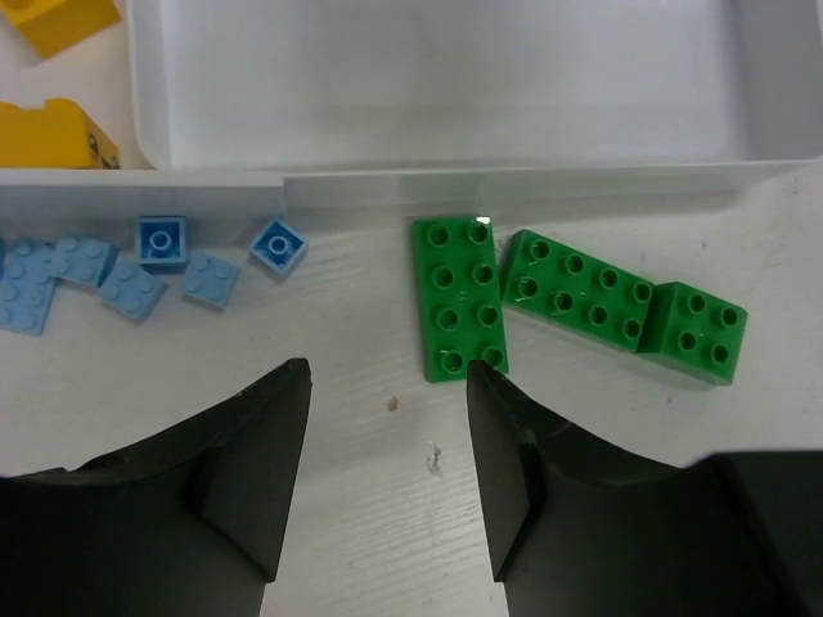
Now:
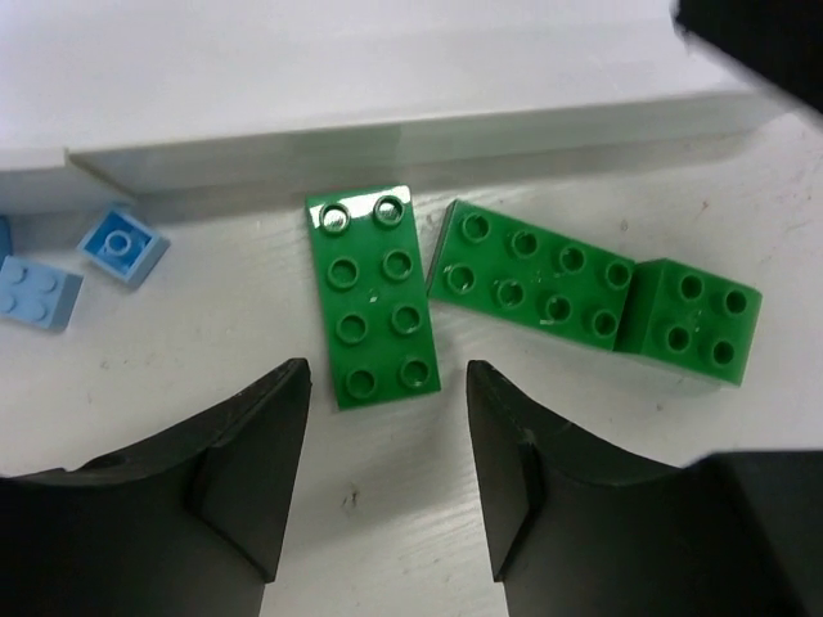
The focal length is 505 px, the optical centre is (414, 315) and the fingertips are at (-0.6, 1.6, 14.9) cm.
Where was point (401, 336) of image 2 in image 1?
[483, 328]
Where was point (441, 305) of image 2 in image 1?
[511, 307]
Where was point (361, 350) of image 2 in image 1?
[454, 337]
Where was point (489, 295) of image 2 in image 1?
[545, 301]
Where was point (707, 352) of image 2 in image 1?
[709, 353]
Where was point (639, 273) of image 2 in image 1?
[657, 292]
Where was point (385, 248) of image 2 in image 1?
[473, 261]
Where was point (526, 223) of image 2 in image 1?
[574, 249]
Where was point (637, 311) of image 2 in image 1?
[656, 320]
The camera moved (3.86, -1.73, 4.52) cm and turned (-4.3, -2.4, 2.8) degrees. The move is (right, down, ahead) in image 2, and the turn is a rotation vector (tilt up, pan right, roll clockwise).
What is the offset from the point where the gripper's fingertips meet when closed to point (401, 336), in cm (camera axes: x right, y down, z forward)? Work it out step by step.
Same point in image 1: (483, 328)
Lens distortion: small
With the camera's turn undone = (483, 328) rotated by (4.3, 2.4, -2.8) degrees = (504, 286)
Parallax in x = 504 - 401 = 103 px
Pixels from centre = 504 - 414 = 90 px
Depth = (focal length * move right - pixels from centre * move ahead) / parallax = (505 * 3.86 - 90 * 4.52) / 103 = (1949.3 - 406.8) / 103 = 1542.5 / 103 = 15.0 cm
Right of the camera = (x - centre x) * depth / focal length = (401 - 414) * 15.0 / 505 = -0.4 cm
Down from the camera = (y - centre y) * depth / focal length = (336 - 315) * 15.0 / 505 = 0.6 cm
Offset = (right, down, depth) - fingertips = (-0.4, 0.6, 15.0) - (-0.6, 1.6, 14.9) = (0.2, -1.0, 0.1) cm
Between the fingers? maybe
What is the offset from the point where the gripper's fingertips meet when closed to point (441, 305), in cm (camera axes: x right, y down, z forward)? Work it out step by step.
Same point in image 1: (511, 307)
Lens distortion: small
With the camera's turn undone = (511, 307) rotated by (4.3, 2.4, -2.8) degrees = (532, 263)
Parallax in x = 532 - 441 = 91 px
Pixels from centre = 532 - 414 = 118 px
Depth = (focal length * move right - pixels from centre * move ahead) / parallax = (505 * 3.86 - 118 * 4.52) / 91 = (1949.3 - 533.36) / 91 = 1415.94 / 91 = 15.6 cm
Right of the camera = (x - centre x) * depth / focal length = (441 - 414) * 15.6 / 505 = 0.8 cm
Down from the camera = (y - centre y) * depth / focal length = (305 - 315) * 15.6 / 505 = -0.3 cm
Offset = (right, down, depth) - fingertips = (0.8, -0.3, 15.6) - (-0.6, 1.6, 14.9) = (1.4, -1.9, 0.7) cm
Between the fingers? no
